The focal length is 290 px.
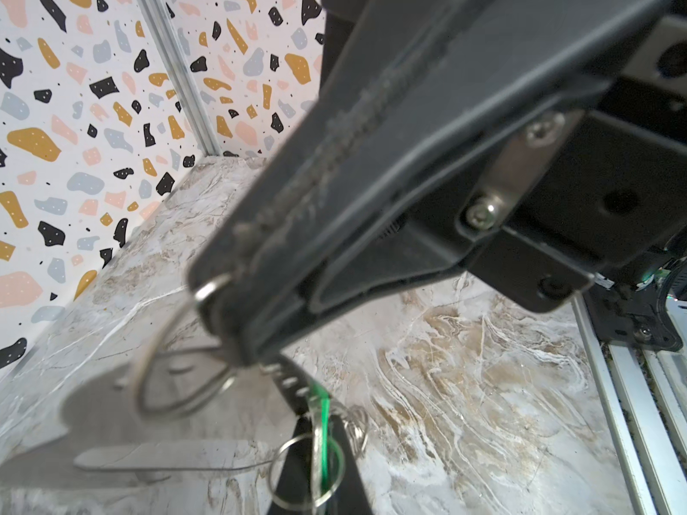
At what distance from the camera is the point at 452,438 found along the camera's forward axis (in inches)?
11.48

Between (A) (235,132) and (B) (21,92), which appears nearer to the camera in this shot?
(B) (21,92)

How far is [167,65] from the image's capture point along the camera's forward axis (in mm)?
614

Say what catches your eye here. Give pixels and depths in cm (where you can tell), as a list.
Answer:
- green key [323,424]: 8.5 cm
- wire ring [209,286]

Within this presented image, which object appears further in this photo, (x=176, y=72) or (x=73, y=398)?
(x=176, y=72)

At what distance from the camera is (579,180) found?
0.248 ft

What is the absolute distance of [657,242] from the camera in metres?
0.074

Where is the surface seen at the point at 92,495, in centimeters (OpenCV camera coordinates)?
(-25.9, 23.0, 26.2)

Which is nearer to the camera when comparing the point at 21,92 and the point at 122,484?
the point at 122,484

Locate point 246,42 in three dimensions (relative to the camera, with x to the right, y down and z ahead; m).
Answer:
(-0.200, -0.405, 0.586)

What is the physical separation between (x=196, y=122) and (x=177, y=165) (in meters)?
0.115

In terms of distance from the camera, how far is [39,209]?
40.4cm

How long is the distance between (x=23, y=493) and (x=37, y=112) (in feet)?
1.556

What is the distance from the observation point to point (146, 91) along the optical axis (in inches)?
22.52

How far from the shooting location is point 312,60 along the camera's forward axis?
1.935ft

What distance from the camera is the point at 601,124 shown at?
0.227ft

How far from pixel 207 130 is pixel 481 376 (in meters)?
0.765

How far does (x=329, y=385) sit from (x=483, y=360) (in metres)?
0.178
